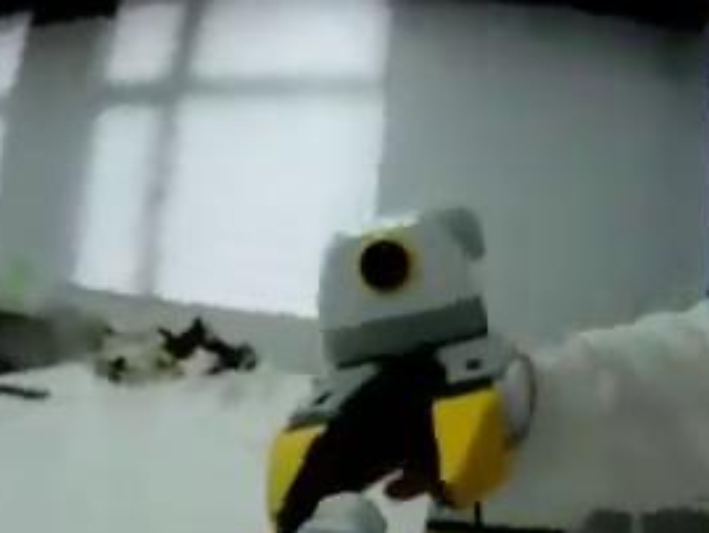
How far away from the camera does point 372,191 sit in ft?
8.486

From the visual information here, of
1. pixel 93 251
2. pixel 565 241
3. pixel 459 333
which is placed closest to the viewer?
pixel 459 333

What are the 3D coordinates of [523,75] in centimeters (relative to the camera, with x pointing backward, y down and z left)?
(-253.9, -93.8, -82.9)

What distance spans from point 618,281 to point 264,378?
65.25 inches

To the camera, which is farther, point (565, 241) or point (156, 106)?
point (156, 106)

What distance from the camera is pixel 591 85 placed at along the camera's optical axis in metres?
2.493

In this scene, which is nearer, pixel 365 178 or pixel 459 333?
pixel 459 333

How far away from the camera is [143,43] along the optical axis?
2.796 m

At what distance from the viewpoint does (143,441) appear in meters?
1.033

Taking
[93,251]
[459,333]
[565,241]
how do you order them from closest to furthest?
[459,333] → [565,241] → [93,251]

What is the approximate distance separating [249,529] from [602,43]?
273.5cm

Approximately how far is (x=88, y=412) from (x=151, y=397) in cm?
26.9

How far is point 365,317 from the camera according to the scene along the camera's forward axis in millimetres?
251

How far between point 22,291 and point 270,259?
4.735 feet

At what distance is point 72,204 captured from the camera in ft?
9.090

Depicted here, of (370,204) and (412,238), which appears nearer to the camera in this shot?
(412,238)

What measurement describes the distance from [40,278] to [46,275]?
0.042 metres

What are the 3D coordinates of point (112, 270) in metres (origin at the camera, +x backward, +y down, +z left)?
(-2.714, 0.011, 1.259)

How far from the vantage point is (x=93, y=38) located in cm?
284.2

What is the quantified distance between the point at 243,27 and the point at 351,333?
2854mm

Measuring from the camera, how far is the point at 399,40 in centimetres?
262.4

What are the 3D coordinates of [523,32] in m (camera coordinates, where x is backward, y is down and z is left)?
(-2.554, -1.178, -0.855)

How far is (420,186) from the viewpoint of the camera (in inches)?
100.74
